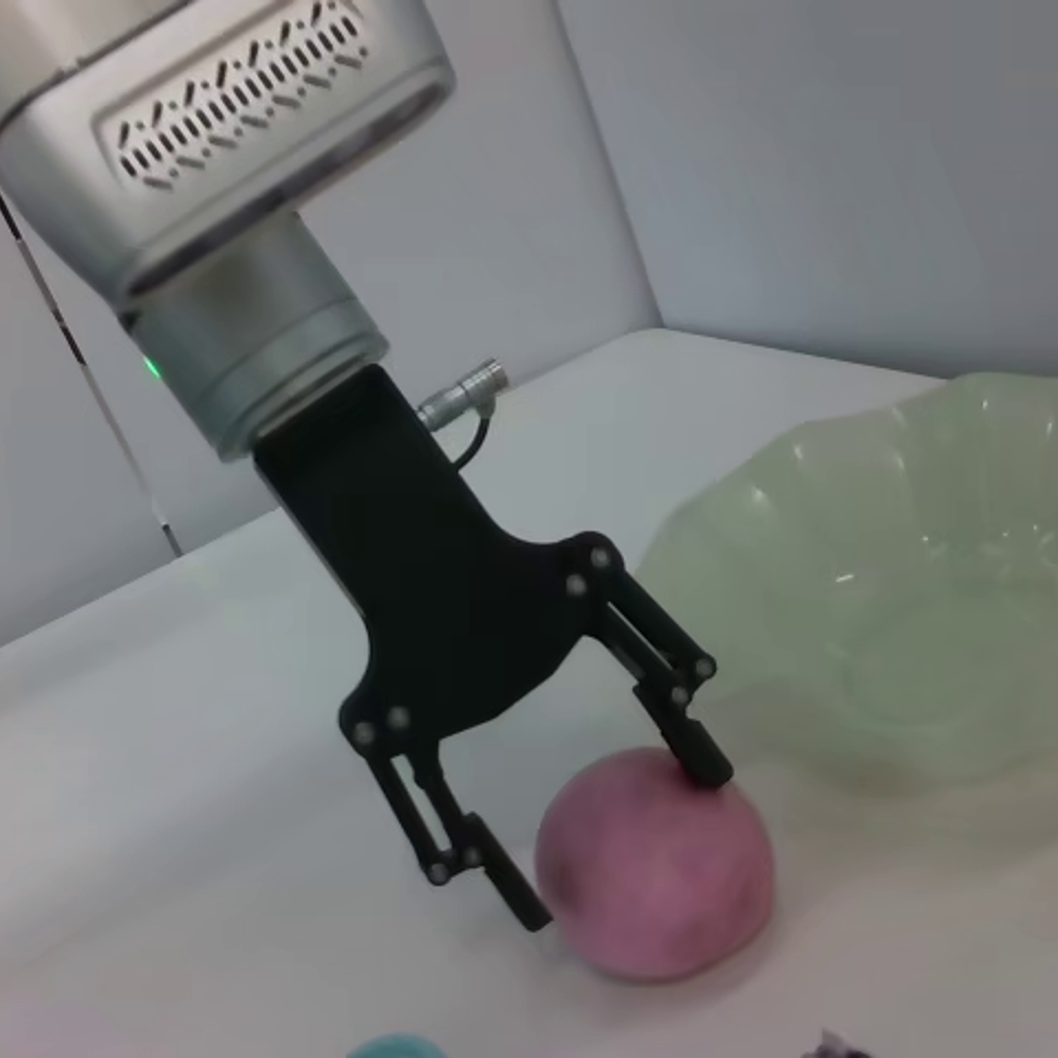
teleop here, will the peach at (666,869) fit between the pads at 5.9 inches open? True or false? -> True
